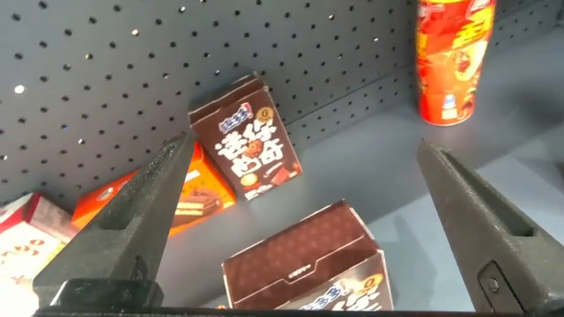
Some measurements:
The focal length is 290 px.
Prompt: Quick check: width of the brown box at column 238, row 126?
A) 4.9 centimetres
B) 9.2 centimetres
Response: B

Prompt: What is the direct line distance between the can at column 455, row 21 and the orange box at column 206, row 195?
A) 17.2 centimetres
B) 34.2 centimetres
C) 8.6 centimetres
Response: B

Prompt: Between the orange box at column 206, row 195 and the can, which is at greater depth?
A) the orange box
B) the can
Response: A

